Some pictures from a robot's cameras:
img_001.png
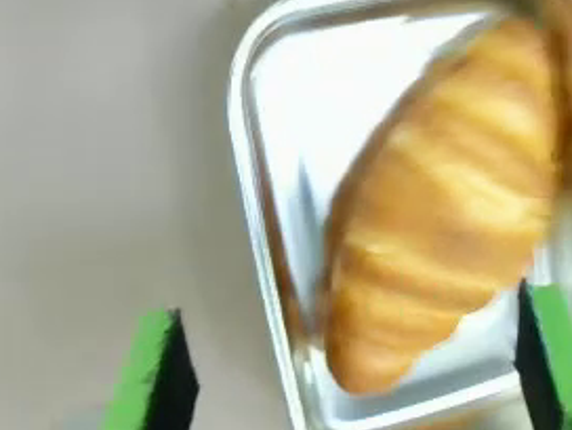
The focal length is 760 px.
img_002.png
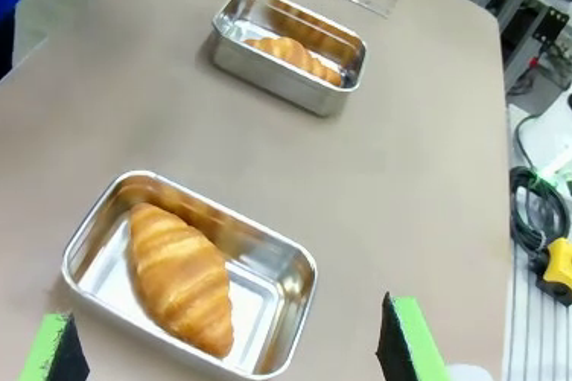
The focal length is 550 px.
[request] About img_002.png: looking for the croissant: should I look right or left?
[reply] left
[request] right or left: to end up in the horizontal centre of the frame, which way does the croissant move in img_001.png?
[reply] left
